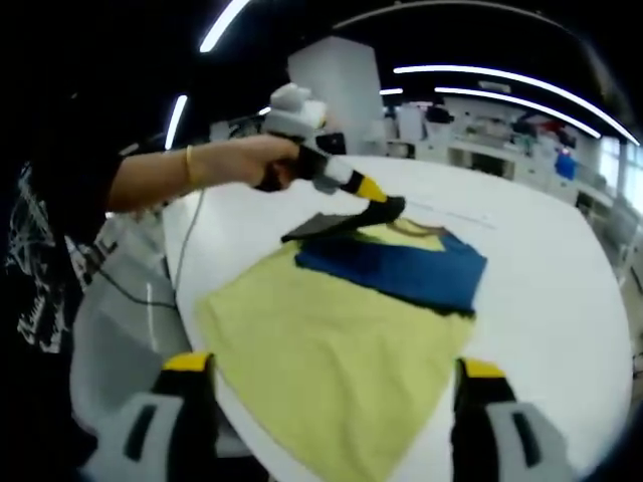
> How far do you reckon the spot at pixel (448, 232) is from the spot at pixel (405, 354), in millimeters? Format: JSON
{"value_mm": 286}
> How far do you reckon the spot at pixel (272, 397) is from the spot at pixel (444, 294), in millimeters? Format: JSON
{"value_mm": 246}
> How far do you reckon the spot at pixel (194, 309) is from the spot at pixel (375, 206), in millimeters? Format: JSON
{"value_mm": 348}
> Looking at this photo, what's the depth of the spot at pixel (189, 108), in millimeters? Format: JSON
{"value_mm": 3131}
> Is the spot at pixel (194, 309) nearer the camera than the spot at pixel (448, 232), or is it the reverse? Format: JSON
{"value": "spot at pixel (194, 309)"}
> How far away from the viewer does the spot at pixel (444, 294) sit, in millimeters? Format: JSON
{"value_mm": 252}
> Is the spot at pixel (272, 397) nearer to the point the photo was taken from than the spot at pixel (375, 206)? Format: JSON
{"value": true}
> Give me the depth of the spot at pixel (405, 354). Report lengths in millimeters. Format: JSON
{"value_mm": 201}
